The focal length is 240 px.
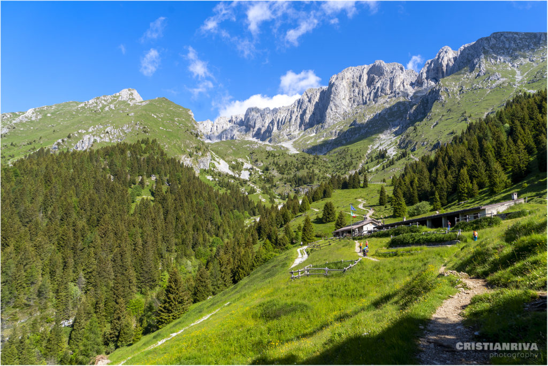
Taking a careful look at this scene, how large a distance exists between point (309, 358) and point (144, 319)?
7998cm

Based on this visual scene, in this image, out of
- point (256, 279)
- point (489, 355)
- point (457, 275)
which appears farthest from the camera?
point (256, 279)

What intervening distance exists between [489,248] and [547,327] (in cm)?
884

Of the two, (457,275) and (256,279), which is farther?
(256,279)

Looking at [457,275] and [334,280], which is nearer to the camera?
[457,275]

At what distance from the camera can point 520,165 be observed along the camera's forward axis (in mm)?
64688

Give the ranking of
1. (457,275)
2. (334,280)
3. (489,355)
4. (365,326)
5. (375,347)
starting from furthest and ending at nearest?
(334,280), (457,275), (365,326), (375,347), (489,355)

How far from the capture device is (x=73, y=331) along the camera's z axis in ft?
222

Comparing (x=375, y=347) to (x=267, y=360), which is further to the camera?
(x=267, y=360)

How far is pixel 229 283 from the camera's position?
7881 centimetres

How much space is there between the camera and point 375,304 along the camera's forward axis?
15.1m

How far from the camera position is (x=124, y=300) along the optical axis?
7962 cm

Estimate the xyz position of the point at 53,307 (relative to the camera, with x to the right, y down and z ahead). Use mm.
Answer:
(-70924, 39975, 78688)

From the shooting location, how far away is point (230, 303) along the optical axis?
1410 inches

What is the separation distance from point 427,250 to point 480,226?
1225cm

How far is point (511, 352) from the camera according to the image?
21.6ft

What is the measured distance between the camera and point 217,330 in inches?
810

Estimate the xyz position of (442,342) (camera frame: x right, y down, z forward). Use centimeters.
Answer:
(563, 531, 816)

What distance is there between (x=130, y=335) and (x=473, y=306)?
78.5 metres

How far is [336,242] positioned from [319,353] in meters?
50.6

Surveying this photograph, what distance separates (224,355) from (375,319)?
1039 cm

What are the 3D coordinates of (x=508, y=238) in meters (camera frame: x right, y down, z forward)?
(12.92, 3.05, 13.48)

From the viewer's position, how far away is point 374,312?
42.4 feet
